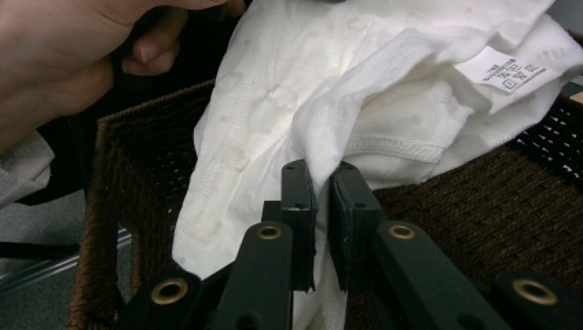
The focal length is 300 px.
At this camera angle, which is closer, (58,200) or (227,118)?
(227,118)

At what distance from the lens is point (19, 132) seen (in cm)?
17.4

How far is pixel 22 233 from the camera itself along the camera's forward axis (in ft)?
4.165

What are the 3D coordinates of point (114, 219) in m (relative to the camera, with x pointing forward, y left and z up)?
(0.196, 0.116, -0.036)

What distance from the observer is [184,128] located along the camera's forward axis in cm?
27.9

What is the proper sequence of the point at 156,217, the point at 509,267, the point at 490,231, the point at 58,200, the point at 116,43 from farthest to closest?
the point at 58,200, the point at 156,217, the point at 490,231, the point at 509,267, the point at 116,43

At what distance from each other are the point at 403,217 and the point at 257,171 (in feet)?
0.549

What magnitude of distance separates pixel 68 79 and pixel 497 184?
1.122 ft

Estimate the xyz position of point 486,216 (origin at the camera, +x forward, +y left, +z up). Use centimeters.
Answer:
(25.7, -16.9, -4.5)

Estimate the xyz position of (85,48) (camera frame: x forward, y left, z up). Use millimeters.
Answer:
(143, 99, 56)

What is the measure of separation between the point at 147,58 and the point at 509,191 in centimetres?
31.0

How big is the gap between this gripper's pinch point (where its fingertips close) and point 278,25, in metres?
0.102

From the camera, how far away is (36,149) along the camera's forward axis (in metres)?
0.197

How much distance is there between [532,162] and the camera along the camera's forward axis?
0.951 feet

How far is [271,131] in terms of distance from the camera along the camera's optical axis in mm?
164

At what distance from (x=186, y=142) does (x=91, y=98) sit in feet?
0.393

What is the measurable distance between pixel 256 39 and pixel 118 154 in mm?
156

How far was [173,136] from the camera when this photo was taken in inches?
11.05

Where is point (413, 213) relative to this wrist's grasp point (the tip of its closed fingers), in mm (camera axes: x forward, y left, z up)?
(156, -101, -38)

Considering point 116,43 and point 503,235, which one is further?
point 503,235

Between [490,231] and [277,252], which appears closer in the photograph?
[277,252]

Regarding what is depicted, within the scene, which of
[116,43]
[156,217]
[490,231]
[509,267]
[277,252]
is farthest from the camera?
[156,217]

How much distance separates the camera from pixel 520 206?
0.260 meters

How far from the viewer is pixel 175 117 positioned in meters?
0.269

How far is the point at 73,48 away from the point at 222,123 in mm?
78

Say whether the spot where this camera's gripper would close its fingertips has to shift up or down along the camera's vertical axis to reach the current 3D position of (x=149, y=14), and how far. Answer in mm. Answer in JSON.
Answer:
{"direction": "up", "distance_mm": 87}

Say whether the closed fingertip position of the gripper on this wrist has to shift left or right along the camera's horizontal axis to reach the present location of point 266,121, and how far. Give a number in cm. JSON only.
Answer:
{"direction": "left", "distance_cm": 2.3}
